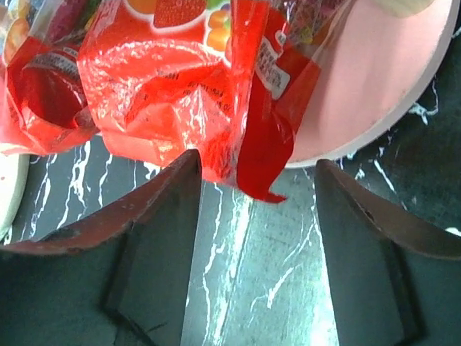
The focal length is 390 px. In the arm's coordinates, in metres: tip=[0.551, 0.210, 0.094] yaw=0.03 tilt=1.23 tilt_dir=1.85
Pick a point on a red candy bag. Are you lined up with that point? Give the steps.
Red candy bag: at (35, 111)
Spot straight below the gripper: (270, 169)
Error right in the image ≈ -0.139 m
Error up in the image ≈ 0.041 m
Image right, in the arm's axes = (cos(yaw), sin(yaw)) = (cos(0.03), sin(0.03)) = (1.000, 0.030)
Image up, in the arm's axes = (-sin(yaw), cos(yaw)) = (-0.030, 1.000)
Move = error right × image right + error up × image up = -0.139 × (1.000, 0.030) + 0.041 × (-0.030, 1.000) = (-0.140, 0.037) m
New position = tip + move = (0.551, 0.210) + (-0.140, 0.037) = (0.411, 0.247) m
Distance to move = √((-0.140)² + 0.037²) = 0.145 m
Lined up (within 0.02 m)? 0.145 ≥ 0.02, so no
